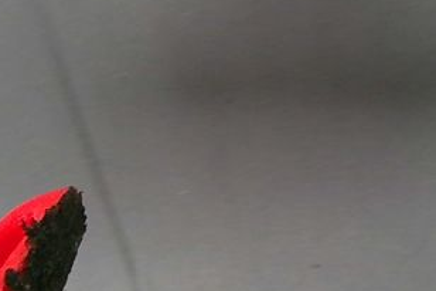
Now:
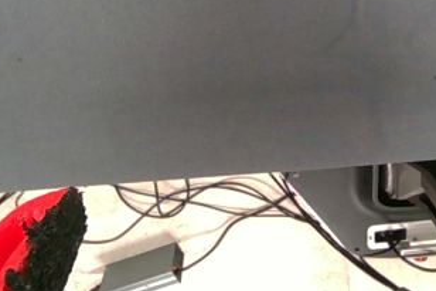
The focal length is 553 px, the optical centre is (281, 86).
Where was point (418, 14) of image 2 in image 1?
out of view
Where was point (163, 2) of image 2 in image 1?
out of view
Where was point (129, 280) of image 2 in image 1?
out of view
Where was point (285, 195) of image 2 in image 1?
hidden
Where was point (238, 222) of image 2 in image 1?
hidden
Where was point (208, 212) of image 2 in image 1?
hidden
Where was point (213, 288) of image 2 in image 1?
out of view
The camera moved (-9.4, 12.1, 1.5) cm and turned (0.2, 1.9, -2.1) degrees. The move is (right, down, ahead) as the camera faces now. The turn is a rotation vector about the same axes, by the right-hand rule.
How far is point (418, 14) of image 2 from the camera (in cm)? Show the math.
In image 1: out of view, so can't triangulate
Estimated depth ≈ 20.8 cm
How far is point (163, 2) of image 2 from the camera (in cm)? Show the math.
In image 1: out of view, so can't triangulate
Estimated depth ≈ 19.9 cm
